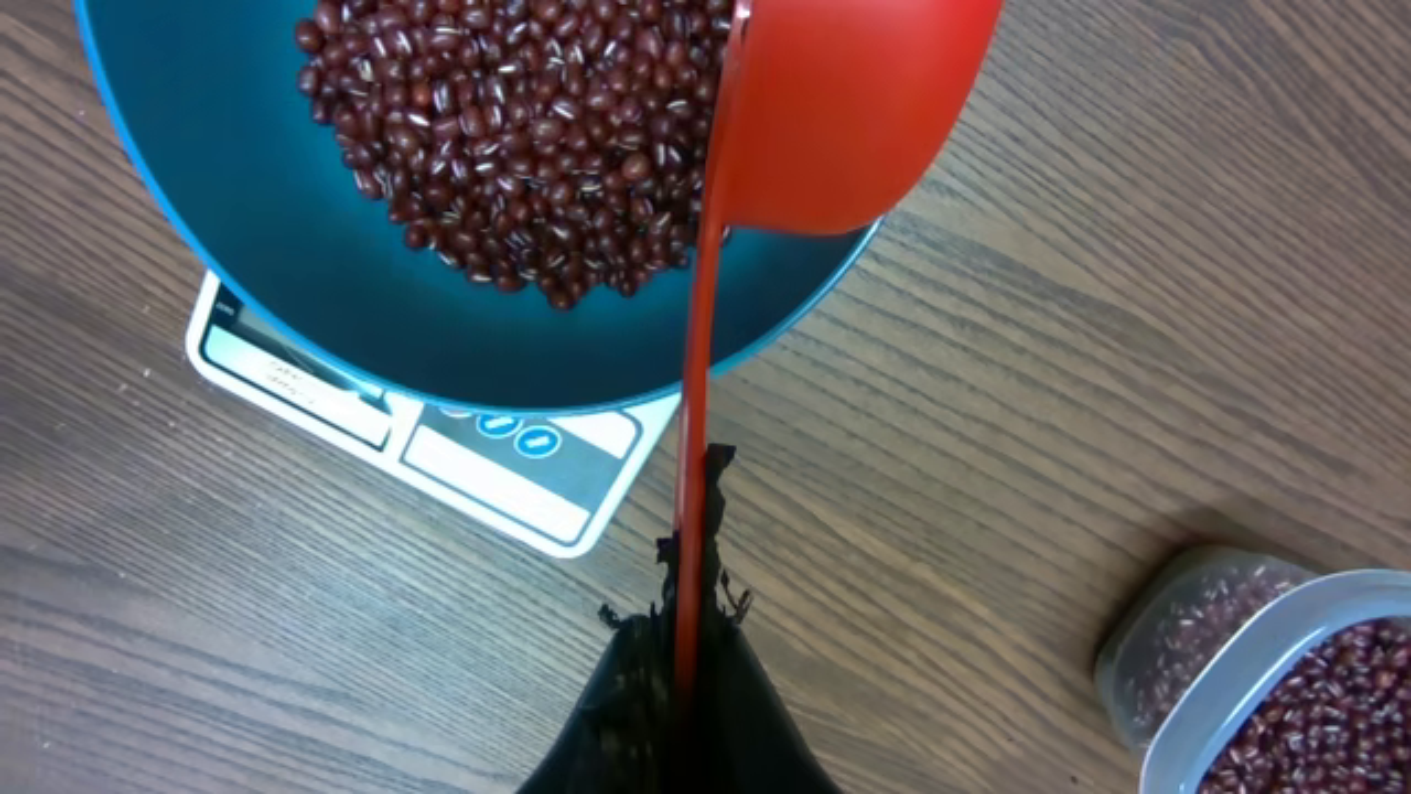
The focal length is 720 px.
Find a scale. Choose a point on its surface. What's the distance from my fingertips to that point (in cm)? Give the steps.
Where the fingertips would meet: pixel (697, 656), depth ≈ 9.5 cm
Scale: pixel (532, 473), depth ≈ 24.4 cm
Forward = object depth - fingertip depth = 24.4 - 9.5 = 14.9 cm
Right of the fingertips ≈ -5.7 cm
Down from the fingertips ≈ -0.8 cm
Distance = sqrt(forward^2 + right^2 + down^2) = sqrt(14.9^2 + (-5.7)^2 + (-0.8)^2) = 16.0 cm
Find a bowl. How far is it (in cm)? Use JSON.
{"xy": [464, 345], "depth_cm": 17.5}
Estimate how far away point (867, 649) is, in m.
0.281
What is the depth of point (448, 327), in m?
0.179
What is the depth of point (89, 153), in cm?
23.6
